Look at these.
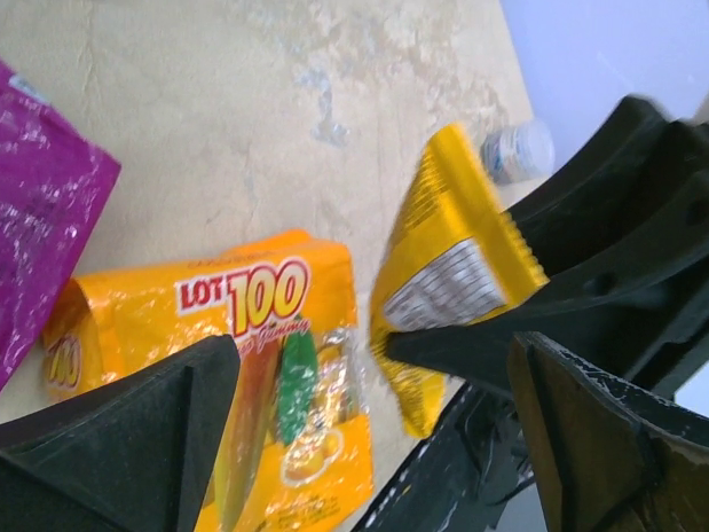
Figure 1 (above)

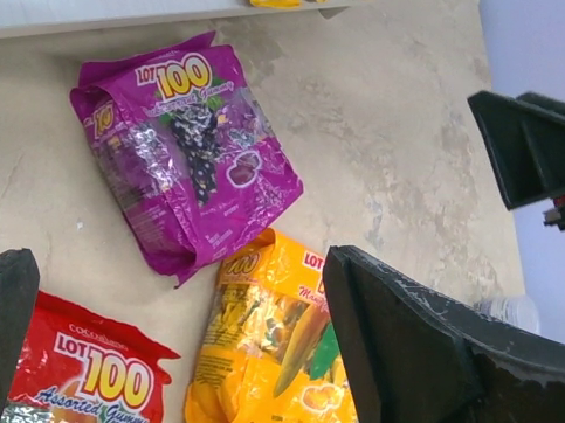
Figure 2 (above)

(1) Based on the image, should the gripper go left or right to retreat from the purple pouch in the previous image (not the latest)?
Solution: right
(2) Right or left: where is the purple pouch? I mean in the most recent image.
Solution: left
